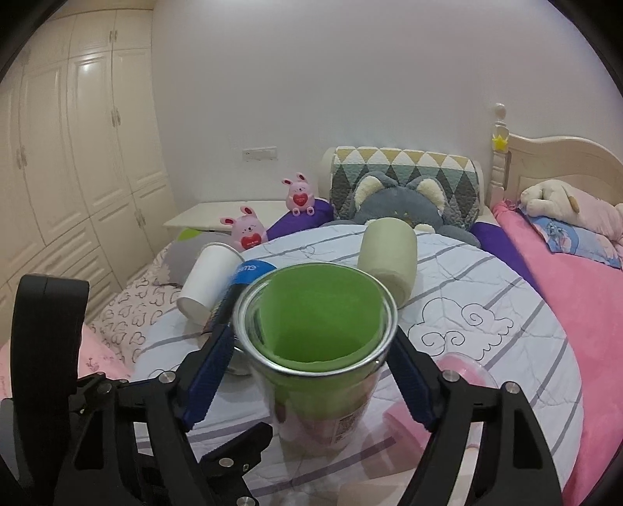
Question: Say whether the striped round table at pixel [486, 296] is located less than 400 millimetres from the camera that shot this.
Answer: yes

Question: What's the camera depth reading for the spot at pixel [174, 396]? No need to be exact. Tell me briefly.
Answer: It's 65 millimetres away.

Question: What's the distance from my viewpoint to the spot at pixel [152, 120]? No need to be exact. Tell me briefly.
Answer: Around 1325 millimetres.

